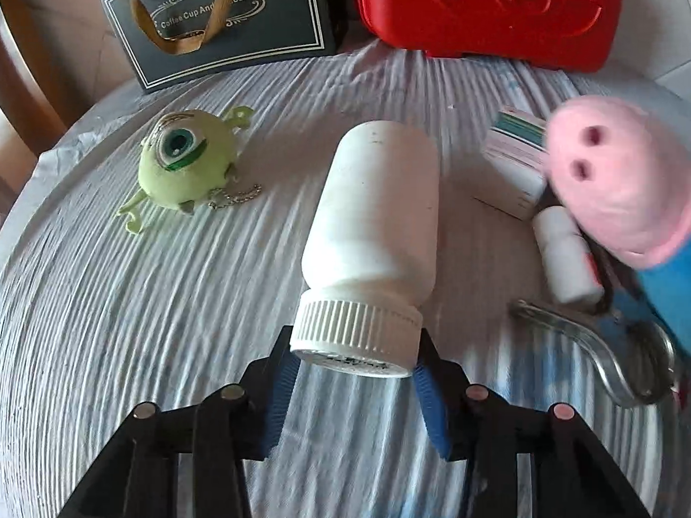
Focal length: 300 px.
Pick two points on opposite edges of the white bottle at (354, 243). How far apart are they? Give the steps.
True size: about 4.7 cm
Opposite edges: (309, 234), (435, 261)
Apparent size = sqrt((435 - 309)^2 + (261 - 234)^2) = 129 px
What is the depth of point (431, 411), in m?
0.08
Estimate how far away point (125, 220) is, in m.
0.19
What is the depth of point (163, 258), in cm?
16.8
